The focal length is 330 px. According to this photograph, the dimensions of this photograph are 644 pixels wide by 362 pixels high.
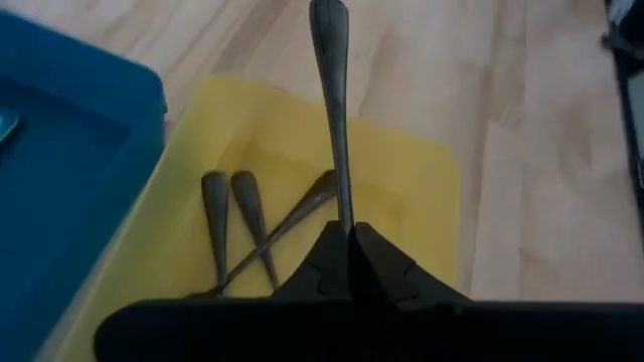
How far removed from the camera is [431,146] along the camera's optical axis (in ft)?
0.760

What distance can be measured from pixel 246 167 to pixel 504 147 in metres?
0.273

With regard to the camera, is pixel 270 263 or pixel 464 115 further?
pixel 464 115

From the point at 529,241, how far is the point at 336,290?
0.317 meters

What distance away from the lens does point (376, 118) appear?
31.9cm

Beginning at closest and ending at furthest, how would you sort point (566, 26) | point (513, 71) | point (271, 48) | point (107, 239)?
point (107, 239) → point (271, 48) → point (513, 71) → point (566, 26)

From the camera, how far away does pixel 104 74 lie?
0.211 metres

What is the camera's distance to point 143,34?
0.286 meters

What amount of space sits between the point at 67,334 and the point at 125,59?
0.167 metres

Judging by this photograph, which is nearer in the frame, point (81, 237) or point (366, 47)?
point (81, 237)

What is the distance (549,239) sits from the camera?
0.317m

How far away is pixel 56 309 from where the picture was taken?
18.9 cm

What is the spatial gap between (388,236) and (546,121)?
268 millimetres

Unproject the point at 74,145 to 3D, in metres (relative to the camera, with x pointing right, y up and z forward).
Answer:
(-0.181, 0.028, 0.234)

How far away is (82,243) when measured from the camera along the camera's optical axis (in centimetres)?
18.6

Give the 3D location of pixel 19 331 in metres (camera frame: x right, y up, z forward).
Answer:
(-0.159, -0.077, 0.169)

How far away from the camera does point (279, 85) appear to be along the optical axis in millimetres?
303
